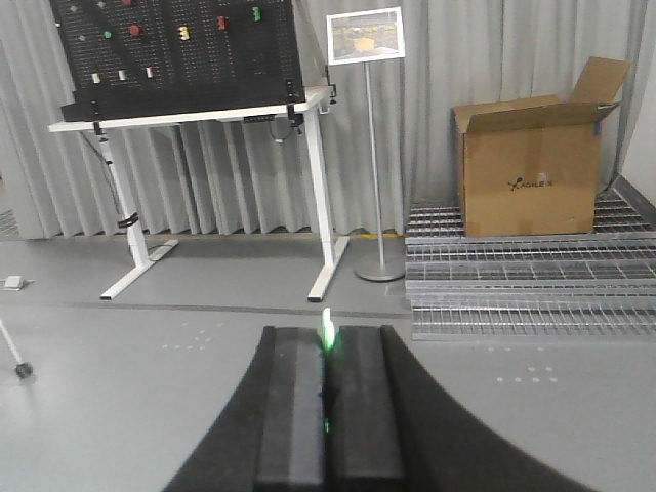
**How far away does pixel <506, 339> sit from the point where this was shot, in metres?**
Approximately 1.76 m

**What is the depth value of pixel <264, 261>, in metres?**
Approximately 2.58 m

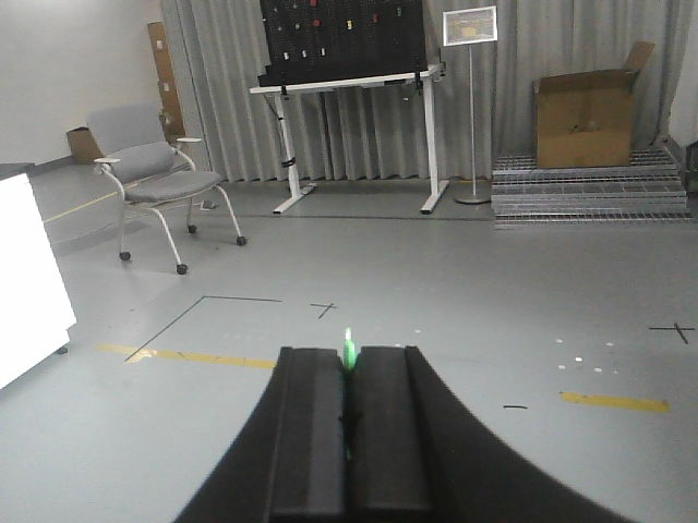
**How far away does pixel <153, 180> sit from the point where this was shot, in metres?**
Approximately 3.09 m

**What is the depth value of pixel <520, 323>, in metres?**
Approximately 1.99 m

